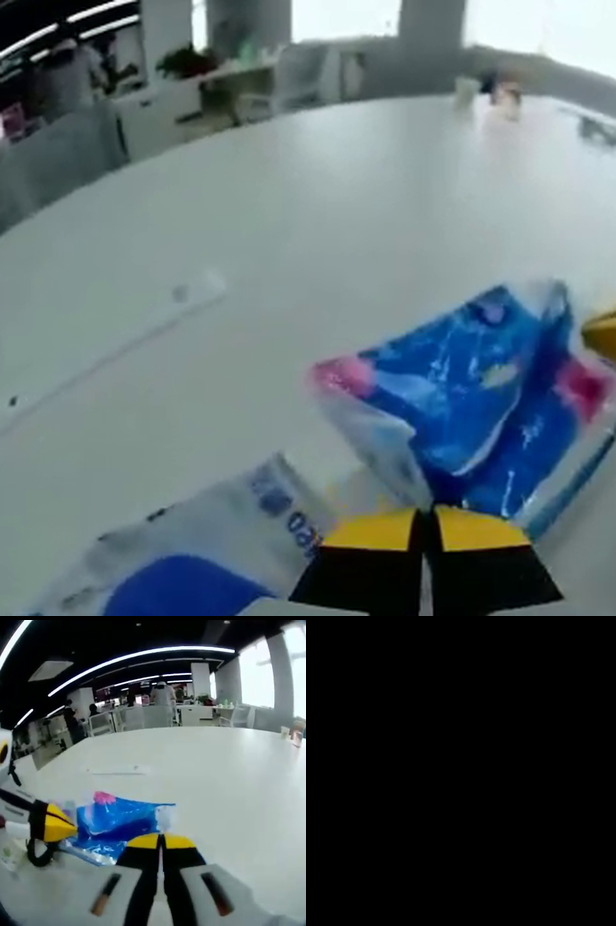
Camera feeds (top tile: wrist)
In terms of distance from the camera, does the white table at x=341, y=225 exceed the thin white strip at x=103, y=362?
Yep.
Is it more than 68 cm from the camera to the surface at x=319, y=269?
Nope.
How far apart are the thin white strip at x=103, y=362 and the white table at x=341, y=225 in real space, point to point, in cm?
27.3
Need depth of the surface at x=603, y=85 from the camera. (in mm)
1333
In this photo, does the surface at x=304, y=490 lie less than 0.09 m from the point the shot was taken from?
Nope.
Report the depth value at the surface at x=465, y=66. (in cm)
204.5
